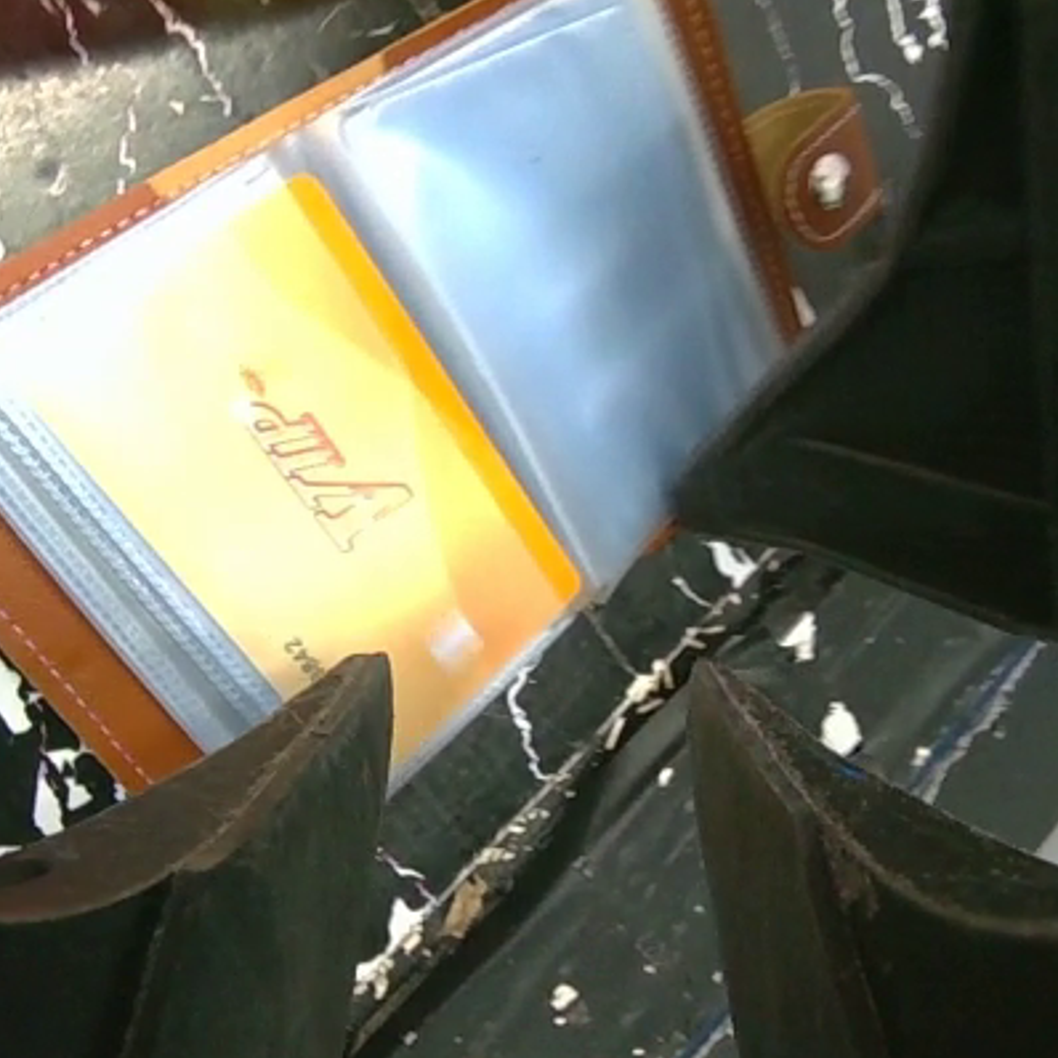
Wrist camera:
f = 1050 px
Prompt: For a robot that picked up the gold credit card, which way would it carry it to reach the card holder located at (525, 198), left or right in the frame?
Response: Right

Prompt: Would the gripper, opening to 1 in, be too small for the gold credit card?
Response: Yes

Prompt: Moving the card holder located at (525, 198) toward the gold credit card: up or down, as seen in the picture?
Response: Down

